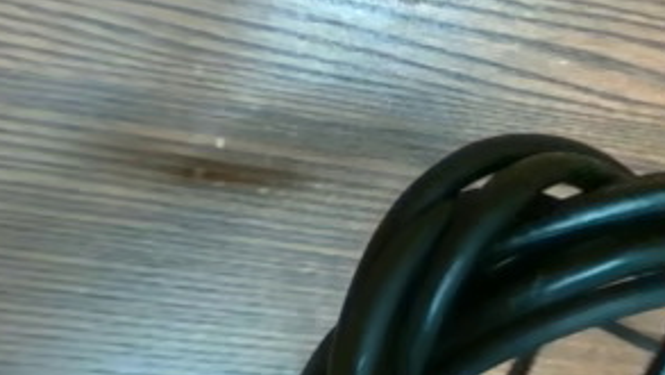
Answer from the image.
how far away is the spot at pixel (275, 167) from the camera in this shot
I need it in m. Just the number.
Answer: 0.231
Looking at this photo, what's the depth of the spot at pixel (386, 94)? I need it in m. Just the number.
Answer: 0.231
Tell me the distance between the spot at pixel (386, 94) and the spot at pixel (275, 167). I need it in m. Just the number.
Answer: 0.041
depth from camera for the spot at pixel (157, 294)
I need it in m. Just the number.
Answer: 0.234
how far is it the spot at pixel (60, 82) to the spot at pixel (157, 294)
I need it in m. Just the number.
Answer: 0.070
